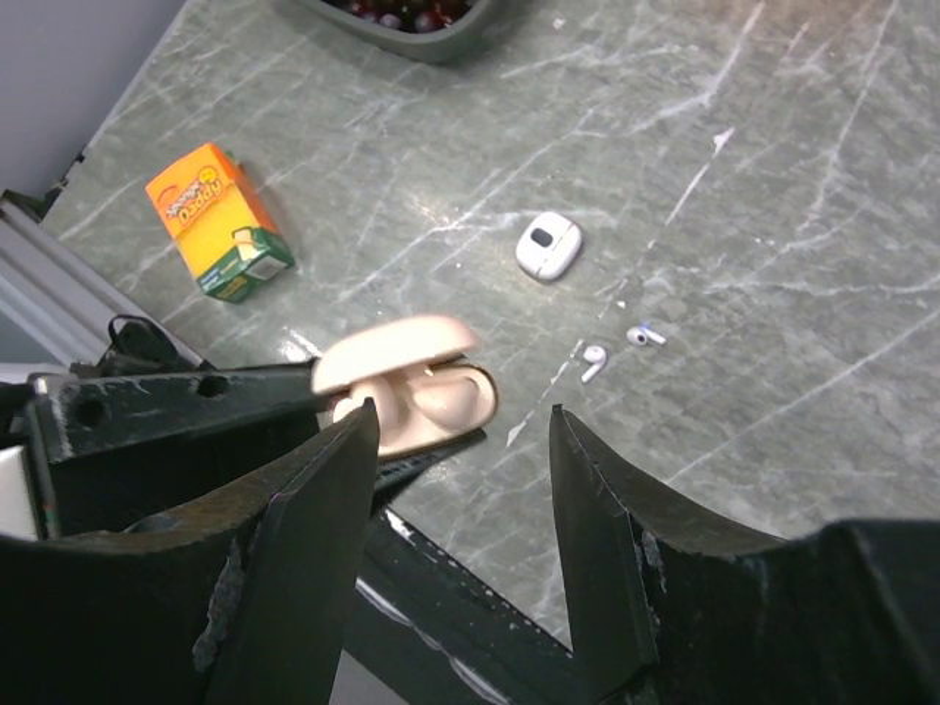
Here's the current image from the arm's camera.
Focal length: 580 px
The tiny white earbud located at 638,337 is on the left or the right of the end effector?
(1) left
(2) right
2
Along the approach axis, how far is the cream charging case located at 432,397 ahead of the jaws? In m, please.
0.019 m
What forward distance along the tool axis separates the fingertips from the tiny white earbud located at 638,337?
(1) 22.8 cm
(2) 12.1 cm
1
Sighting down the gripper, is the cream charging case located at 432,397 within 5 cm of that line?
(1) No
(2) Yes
2
